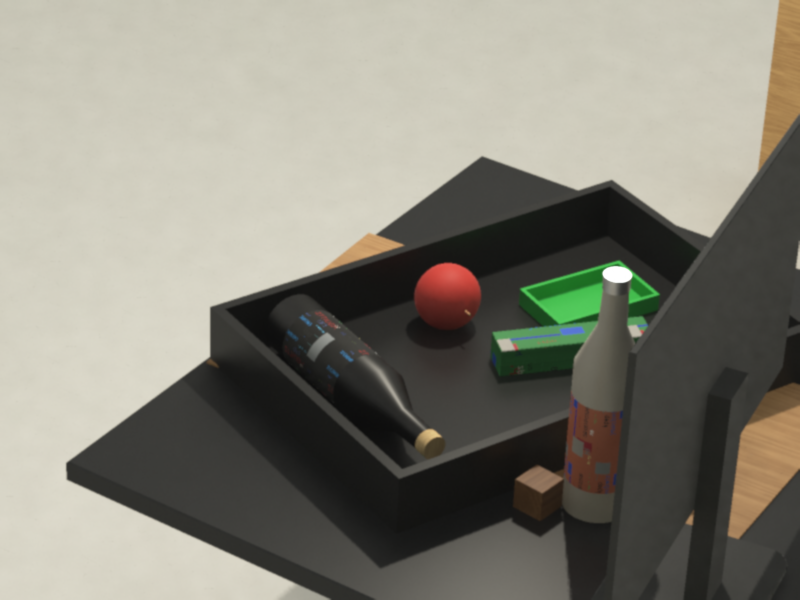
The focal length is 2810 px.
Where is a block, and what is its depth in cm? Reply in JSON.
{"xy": [538, 492], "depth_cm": 309.9}
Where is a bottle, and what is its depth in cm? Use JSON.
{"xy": [347, 371], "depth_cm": 322.6}
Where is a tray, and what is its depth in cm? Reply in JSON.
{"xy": [582, 297], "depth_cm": 350.2}
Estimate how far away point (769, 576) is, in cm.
302.9
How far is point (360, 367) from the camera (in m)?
3.223
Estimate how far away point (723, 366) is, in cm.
287.9
